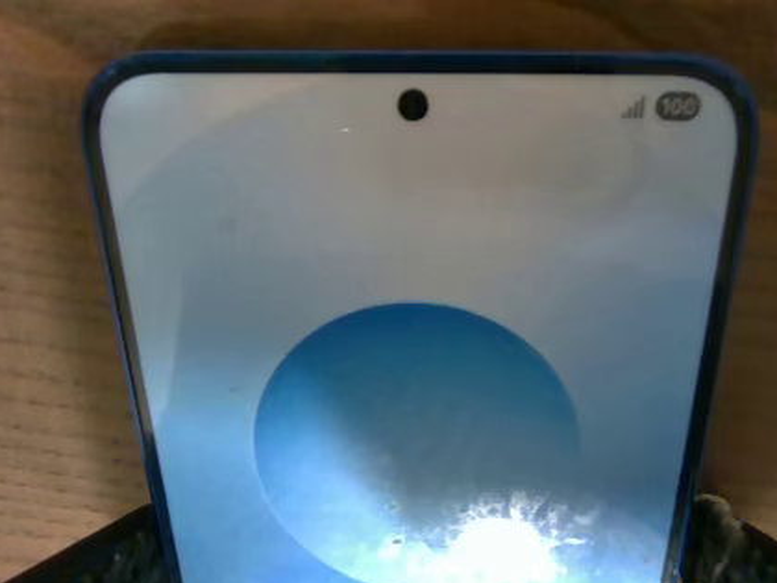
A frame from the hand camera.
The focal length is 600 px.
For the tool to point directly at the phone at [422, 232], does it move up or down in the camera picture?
up
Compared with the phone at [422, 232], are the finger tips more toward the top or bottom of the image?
bottom
